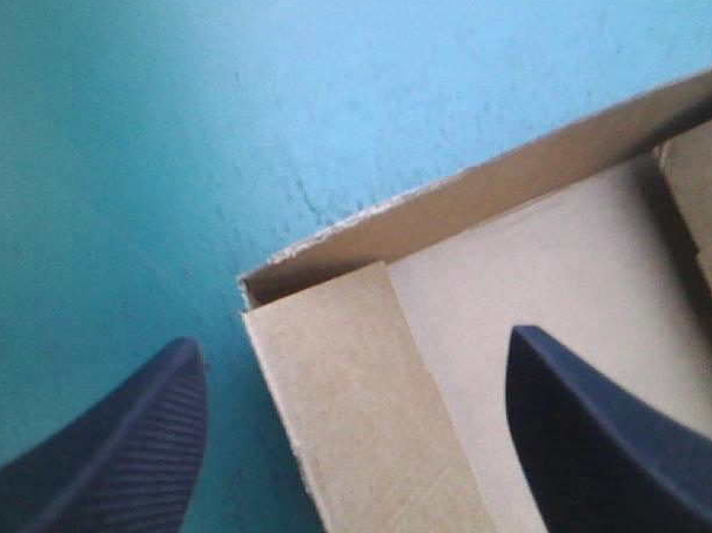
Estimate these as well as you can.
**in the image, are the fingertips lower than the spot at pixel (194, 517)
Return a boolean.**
false

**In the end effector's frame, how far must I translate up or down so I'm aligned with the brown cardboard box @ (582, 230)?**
4.9 cm down

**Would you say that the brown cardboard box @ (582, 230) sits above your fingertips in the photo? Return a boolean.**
true

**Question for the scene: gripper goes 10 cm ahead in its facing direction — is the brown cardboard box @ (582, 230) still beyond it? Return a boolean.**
true

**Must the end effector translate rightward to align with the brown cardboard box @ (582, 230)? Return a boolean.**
true

